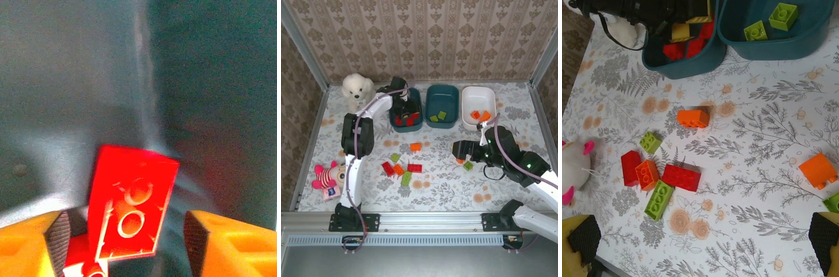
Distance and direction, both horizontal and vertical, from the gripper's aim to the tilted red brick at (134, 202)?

right by 0.1 inches; up by 0.2 inches

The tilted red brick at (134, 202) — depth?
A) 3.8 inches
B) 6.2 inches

A

